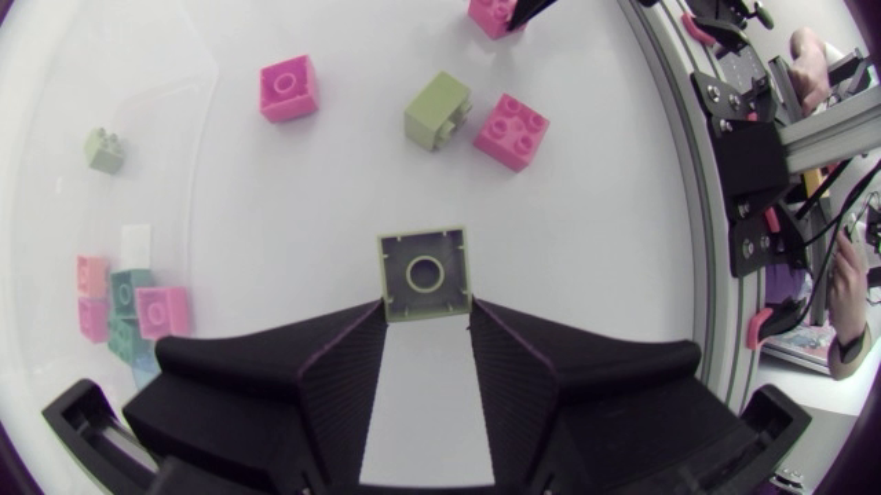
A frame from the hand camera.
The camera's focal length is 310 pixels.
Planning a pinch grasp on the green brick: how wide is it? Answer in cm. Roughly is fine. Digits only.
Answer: 3
